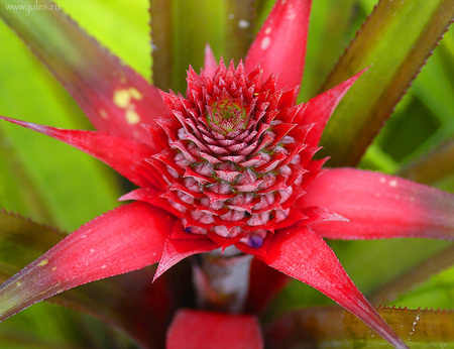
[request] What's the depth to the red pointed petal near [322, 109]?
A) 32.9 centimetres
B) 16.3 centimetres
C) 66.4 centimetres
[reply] A
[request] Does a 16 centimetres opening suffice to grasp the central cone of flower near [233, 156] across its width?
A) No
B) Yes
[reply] B
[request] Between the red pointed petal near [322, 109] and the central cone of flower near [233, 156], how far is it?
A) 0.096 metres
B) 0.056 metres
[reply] B
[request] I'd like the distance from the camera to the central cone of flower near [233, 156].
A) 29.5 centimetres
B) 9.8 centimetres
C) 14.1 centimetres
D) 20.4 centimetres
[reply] A
